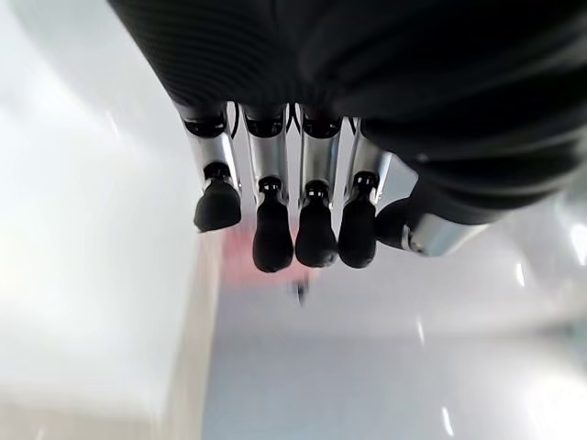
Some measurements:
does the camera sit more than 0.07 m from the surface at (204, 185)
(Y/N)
Y
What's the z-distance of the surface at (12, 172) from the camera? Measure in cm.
The camera is 18.6 cm from the surface at (12, 172).
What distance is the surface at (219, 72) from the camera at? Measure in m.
That's 0.076 m.
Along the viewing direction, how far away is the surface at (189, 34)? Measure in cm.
6.5 cm, roughly.
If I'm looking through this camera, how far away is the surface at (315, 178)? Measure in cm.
About 14.2 cm from the camera.
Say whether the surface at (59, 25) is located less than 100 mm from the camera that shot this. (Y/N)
N
